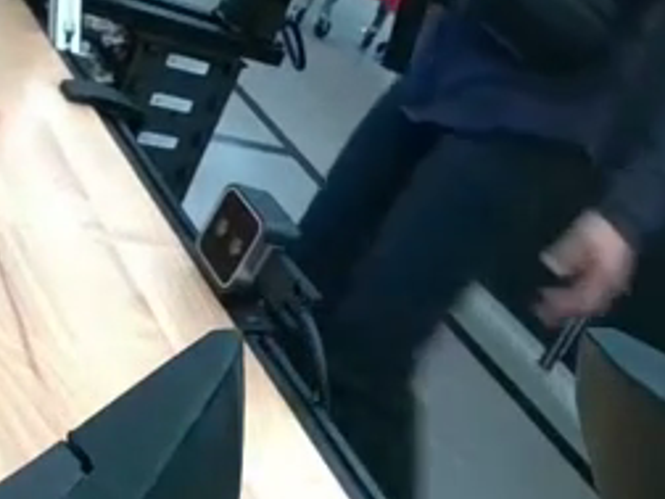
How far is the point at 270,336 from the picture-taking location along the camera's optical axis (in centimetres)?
44.4

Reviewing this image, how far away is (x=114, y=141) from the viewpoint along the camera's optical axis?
0.58 m

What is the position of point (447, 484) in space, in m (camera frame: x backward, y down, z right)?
(-1.709, 0.462, 0.226)

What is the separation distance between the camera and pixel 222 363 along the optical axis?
93 millimetres

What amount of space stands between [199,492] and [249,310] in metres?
0.37

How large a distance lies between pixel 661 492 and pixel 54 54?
0.65m

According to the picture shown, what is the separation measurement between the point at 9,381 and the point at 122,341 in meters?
0.06

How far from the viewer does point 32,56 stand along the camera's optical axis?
63.5 centimetres

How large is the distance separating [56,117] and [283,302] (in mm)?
228

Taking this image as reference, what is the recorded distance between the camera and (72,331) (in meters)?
0.38

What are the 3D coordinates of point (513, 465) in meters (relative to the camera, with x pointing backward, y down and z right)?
(-1.865, 0.465, 0.390)

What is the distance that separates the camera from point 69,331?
0.38 metres

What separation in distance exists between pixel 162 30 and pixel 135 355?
52.6 centimetres

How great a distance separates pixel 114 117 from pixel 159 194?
0.10 meters

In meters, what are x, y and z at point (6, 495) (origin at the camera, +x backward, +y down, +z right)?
(-0.066, 0.019, -0.025)

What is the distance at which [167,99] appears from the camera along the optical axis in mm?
875

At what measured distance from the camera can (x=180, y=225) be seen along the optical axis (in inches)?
20.07

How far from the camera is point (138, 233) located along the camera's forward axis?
1.575 feet

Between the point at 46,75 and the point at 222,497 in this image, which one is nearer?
the point at 222,497

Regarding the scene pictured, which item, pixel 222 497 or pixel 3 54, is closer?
pixel 222 497
